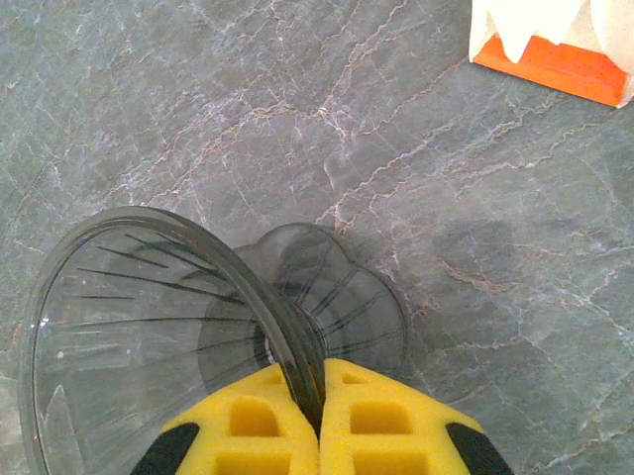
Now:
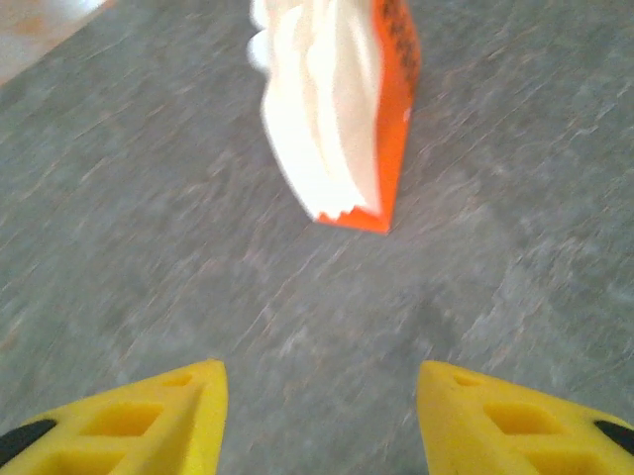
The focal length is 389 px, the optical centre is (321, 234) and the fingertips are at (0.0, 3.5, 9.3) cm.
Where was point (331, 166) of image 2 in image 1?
out of view
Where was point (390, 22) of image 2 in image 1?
out of view
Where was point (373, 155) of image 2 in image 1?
out of view
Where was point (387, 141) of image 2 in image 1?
out of view
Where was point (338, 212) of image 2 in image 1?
[528, 37]
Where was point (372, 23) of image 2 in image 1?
out of view
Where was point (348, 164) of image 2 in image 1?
out of view
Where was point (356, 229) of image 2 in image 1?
[547, 87]
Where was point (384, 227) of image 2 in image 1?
[619, 92]
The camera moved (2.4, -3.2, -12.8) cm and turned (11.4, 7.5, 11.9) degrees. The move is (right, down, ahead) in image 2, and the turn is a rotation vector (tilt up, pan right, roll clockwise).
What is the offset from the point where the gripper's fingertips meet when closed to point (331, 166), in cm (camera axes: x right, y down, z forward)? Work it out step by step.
Same point in image 1: out of view, so can't triangulate
Depth by eye ~ 23.5 cm
Right of the camera = (x - centre x) * depth / focal length = (331 - 321) * 23.5 / 389 = 0.6 cm
Down from the camera = (y - centre y) * depth / focal length = (166 - 234) * 23.5 / 389 = -4.1 cm
From the fingertips = (right, down, depth) - fingertips = (0.6, -4.1, 23.5) - (0.0, 3.5, 9.3) = (0.6, -7.6, 14.2) cm
Between the fingers? no
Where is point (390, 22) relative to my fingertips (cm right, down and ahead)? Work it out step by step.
Same point in image 1: out of view, so can't triangulate
Depth by eye ~ 20.2 cm
Right of the camera = (x - centre x) * depth / focal length = (390 - 321) * 20.2 / 389 = 3.6 cm
Down from the camera = (y - centre y) * depth / focal length = (22 - 234) * 20.2 / 389 = -11.0 cm
From the fingertips = (right, down, depth) - fingertips = (3.6, -11.0, 20.2) - (0.0, 3.5, 9.3) = (3.6, -14.5, 10.9) cm
Between the fingers? no
